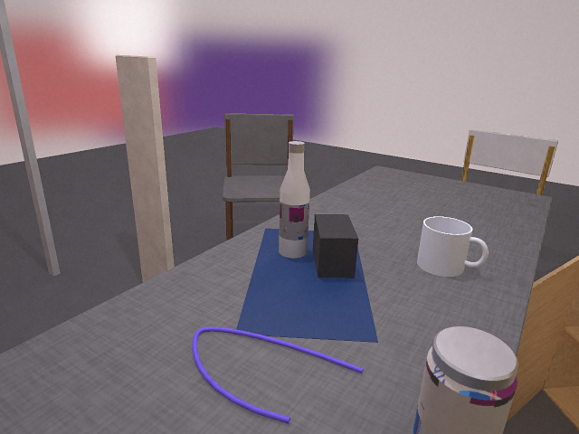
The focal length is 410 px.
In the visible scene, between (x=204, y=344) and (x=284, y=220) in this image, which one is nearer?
(x=204, y=344)

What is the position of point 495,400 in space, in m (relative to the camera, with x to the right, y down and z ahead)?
(0.170, 0.152, 0.337)

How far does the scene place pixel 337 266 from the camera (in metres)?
0.76

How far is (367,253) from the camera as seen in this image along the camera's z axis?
34.23 inches

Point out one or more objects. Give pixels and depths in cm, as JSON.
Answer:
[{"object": "bottle", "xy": [294, 205], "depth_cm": 79.7}, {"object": "mug", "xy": [447, 247], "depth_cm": 76.5}, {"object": "jar", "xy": [466, 384], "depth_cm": 34.0}]

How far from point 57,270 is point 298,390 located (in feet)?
7.30

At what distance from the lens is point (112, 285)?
88.27 inches

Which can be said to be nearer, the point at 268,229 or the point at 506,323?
the point at 506,323

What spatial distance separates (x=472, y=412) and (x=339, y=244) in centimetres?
42.2

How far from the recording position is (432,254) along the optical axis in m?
0.78

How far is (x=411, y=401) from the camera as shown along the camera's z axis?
499mm

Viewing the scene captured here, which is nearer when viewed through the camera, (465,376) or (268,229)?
(465,376)

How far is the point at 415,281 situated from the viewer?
766 mm

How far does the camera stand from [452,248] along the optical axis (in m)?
0.76

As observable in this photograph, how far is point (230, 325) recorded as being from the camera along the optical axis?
630 millimetres

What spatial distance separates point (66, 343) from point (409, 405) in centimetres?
47.1

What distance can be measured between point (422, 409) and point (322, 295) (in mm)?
339

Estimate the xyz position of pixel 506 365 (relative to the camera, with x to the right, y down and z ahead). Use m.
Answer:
(0.184, 0.126, 0.346)
